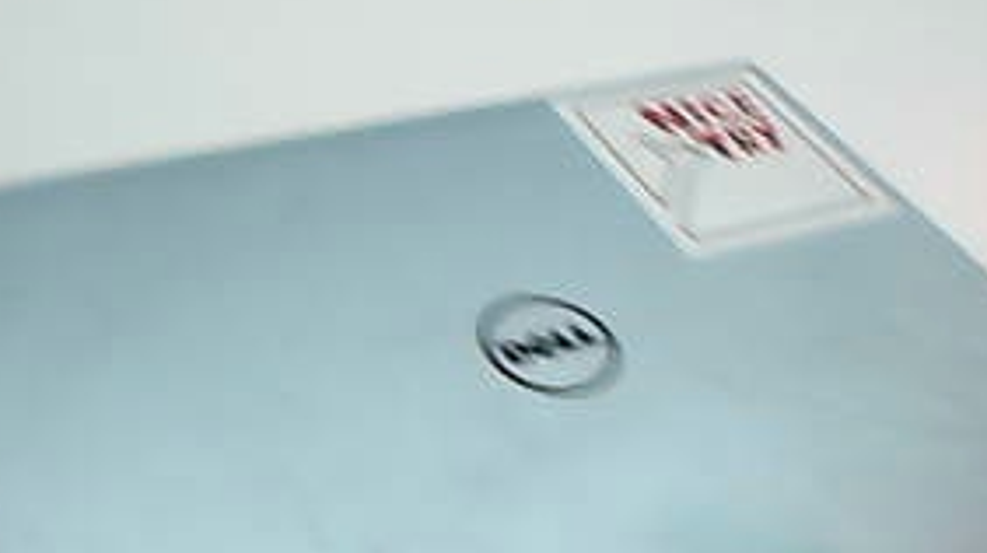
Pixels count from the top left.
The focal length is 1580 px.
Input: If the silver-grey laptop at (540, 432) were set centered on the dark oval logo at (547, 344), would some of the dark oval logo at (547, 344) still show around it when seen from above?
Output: no
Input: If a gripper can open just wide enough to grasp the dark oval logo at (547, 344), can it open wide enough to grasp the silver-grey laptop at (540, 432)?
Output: no
